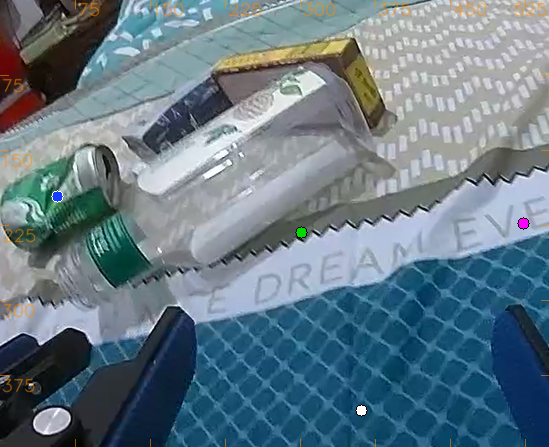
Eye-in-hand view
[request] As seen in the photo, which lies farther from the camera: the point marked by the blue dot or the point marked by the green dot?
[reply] The point marked by the blue dot.
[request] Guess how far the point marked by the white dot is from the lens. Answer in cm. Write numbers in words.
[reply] Twenty centimetres.
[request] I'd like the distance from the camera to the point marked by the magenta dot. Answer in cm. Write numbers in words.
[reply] Twenty-three centimetres.
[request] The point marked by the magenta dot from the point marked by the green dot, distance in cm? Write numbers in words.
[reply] Twelve centimetres.
